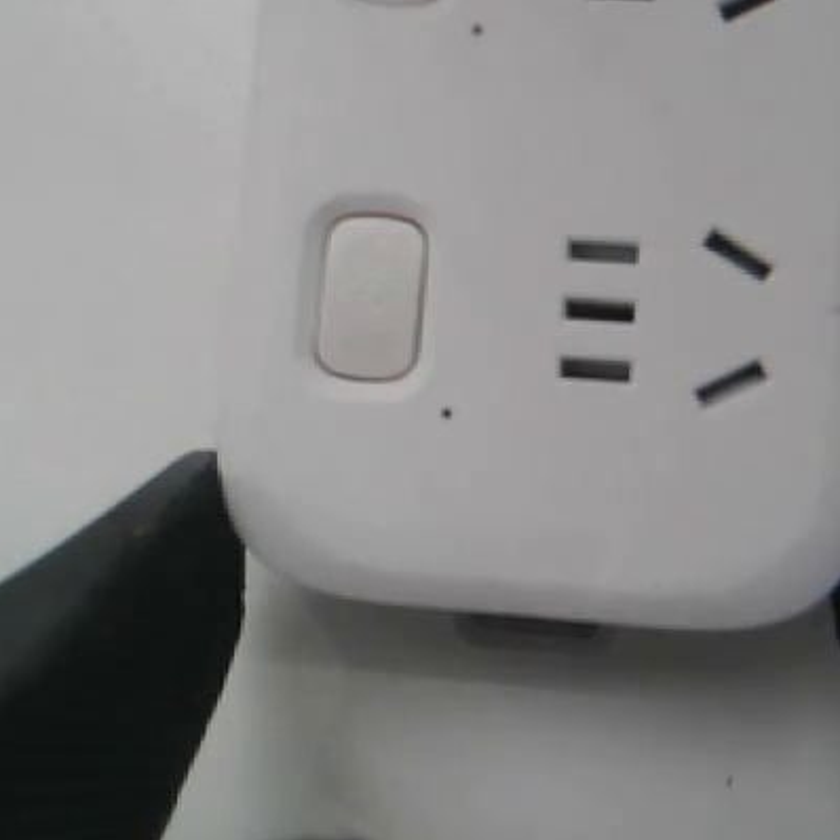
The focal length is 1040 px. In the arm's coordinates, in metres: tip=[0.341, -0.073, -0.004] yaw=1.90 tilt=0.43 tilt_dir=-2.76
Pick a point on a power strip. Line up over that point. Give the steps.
Power strip: pixel (539, 465)
Where the gripper would land: (548, 565)
Error right in the picture ≈ -0.001 m
Error up in the picture ≈ 0.012 m
Picture right, in the arm's axes = (cos(yaw), sin(yaw)) = (cos(1.90), sin(1.90)) = (-0.323, 0.946)
Picture up, in the arm's axes = (-sin(yaw), cos(yaw)) = (-0.946, -0.323)
Move = error right × picture right + error up × picture up = -0.001 × (-0.323, 0.946) + 0.012 × (-0.946, -0.323) = (-0.011, -0.005) m
Goal = tip + move = (0.341, -0.073) + (-0.011, -0.005) = (0.330, -0.078) m
Length of the move = √((-0.011)² + (-0.005)²) = 0.012 m
Lined up already (within 0.02 m)? 0.012 < 0.02, so yes
